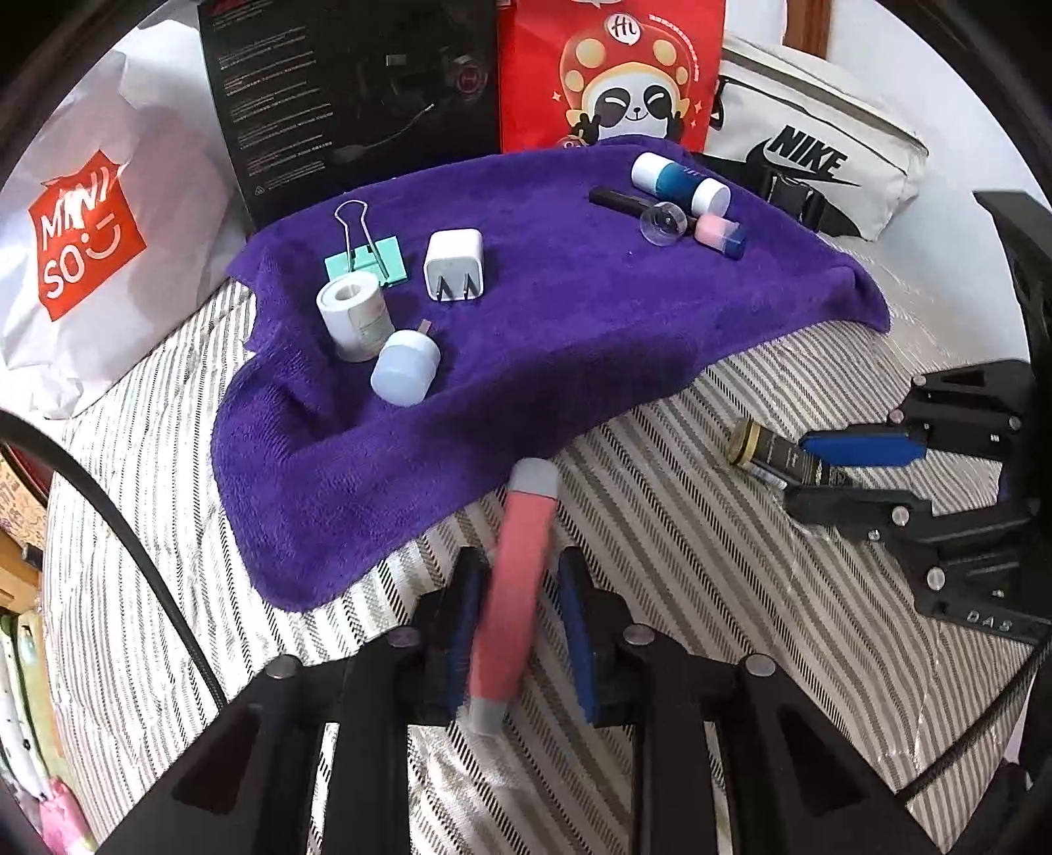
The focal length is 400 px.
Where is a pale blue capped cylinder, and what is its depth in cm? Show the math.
Location: (405, 369)
Edges: (388, 402), (423, 333)
Span in pixels = sqrt((423 - 388)^2 + (402 - 333)^2) = 77 px
Physical span ≈ 2.9 cm
Depth = focal length * physical span / span in pixels = 400 * 2.9 / 77 = 15.1 cm
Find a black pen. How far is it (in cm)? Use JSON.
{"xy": [625, 201], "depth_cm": 23.6}
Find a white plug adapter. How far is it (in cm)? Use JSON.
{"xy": [454, 267], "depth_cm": 17.1}
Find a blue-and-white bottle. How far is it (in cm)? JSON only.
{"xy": [681, 181], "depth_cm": 23.1}
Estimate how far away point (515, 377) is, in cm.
11.7
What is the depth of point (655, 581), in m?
0.12
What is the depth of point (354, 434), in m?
0.11
